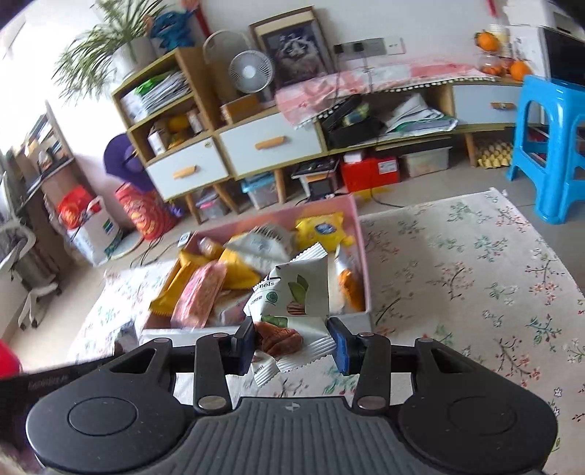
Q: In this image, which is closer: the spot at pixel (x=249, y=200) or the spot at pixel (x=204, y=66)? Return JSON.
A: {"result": "spot at pixel (x=204, y=66)"}
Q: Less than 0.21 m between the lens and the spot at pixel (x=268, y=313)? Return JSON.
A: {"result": true}
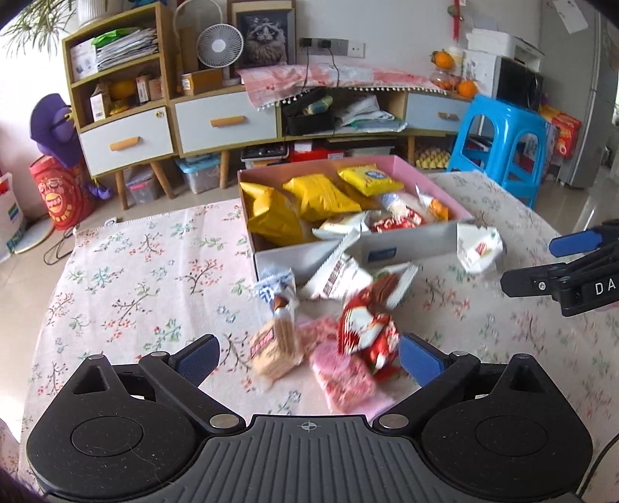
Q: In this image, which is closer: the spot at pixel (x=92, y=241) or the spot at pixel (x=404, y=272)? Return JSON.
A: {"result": "spot at pixel (x=404, y=272)"}
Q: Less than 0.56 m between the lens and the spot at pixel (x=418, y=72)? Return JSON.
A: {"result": false}
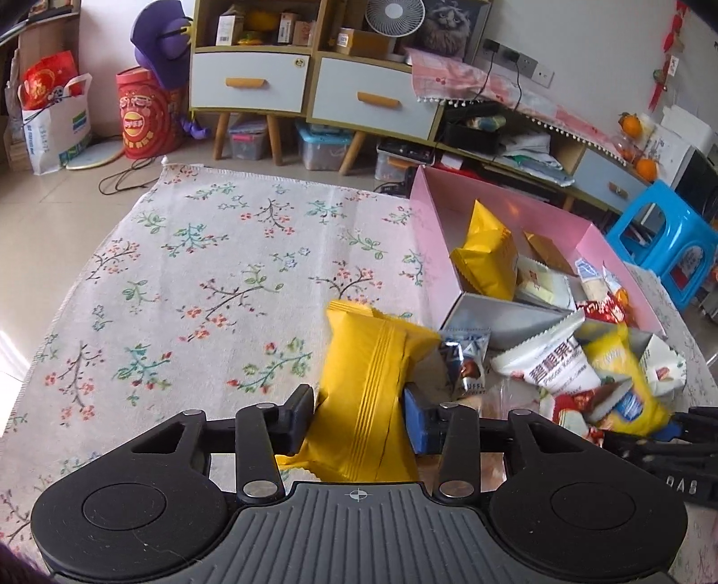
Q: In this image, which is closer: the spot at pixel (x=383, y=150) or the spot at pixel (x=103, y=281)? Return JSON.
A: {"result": "spot at pixel (x=103, y=281)"}
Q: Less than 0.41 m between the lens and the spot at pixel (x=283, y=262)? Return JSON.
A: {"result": true}
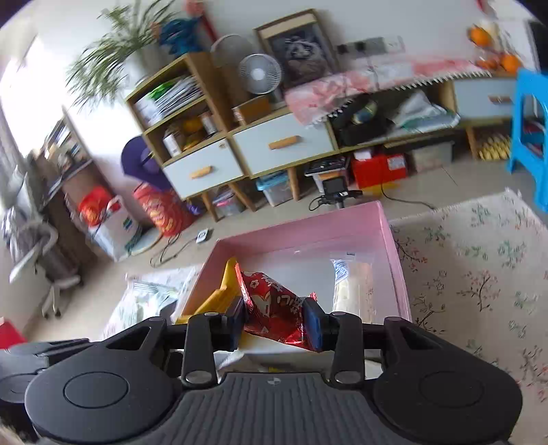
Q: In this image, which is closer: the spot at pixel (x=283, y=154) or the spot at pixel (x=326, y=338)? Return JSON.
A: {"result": "spot at pixel (x=326, y=338)"}
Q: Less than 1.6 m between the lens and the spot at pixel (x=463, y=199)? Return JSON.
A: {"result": true}
